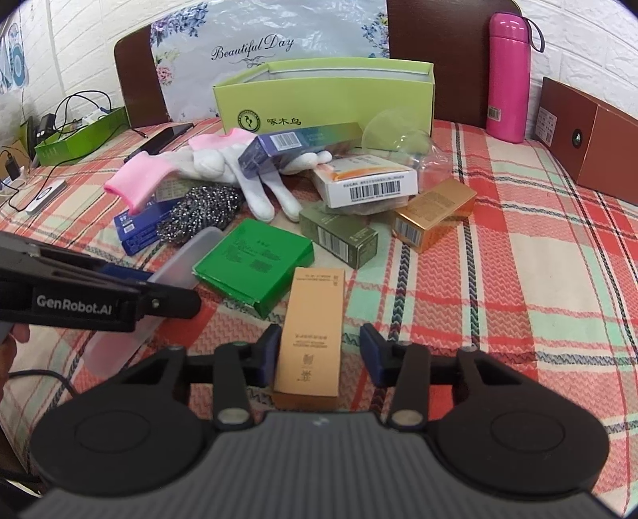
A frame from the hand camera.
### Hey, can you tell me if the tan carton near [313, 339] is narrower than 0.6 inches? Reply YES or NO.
NO

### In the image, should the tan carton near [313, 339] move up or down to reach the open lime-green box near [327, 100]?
up

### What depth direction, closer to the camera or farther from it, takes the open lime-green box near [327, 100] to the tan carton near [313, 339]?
closer

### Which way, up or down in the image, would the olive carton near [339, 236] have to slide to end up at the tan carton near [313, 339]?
down

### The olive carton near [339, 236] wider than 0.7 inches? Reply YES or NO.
YES

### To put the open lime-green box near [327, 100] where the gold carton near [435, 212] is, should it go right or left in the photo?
right

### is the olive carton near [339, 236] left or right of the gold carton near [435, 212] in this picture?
left

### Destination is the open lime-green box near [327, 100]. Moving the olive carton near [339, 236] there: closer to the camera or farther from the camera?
farther

